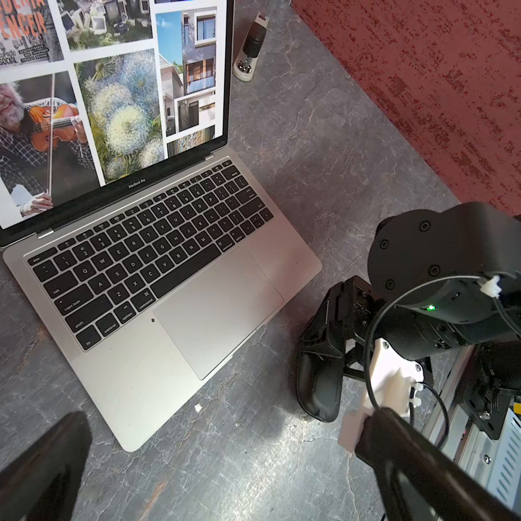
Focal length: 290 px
Operator: Tell me the end-effector-frame translation to the laptop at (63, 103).
Robot: left 14.2 centimeters, up 8.6 centimeters, forward 21.7 centimeters
Operator: After going 15 centimeters forward, am I still short of the trackpad?
Robot: yes
Operator: Left or right: which way must the jaws travel to line up with the trackpad?
Robot: left
